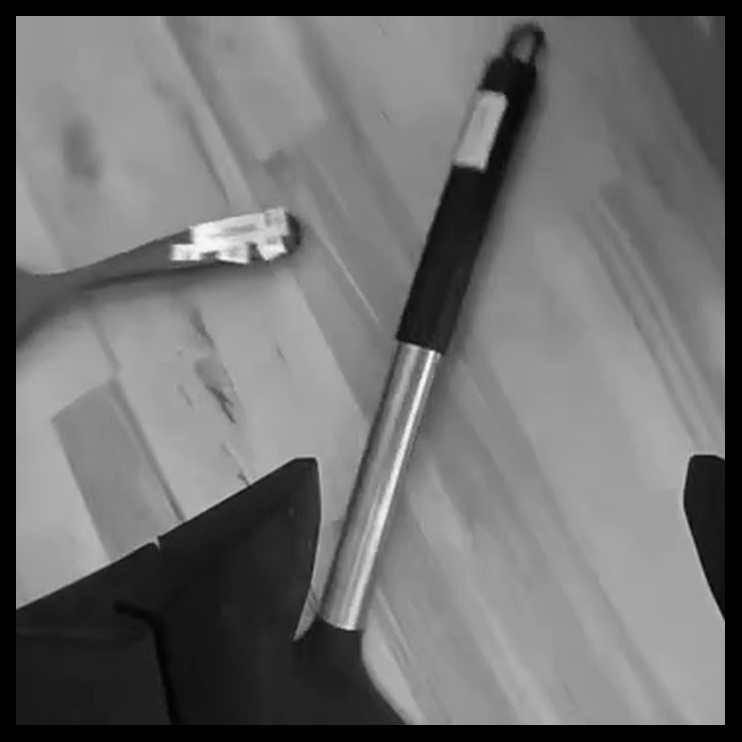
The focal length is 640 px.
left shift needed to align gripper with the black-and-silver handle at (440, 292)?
yes
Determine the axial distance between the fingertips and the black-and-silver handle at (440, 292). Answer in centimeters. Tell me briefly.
Around 12.3 cm to go.
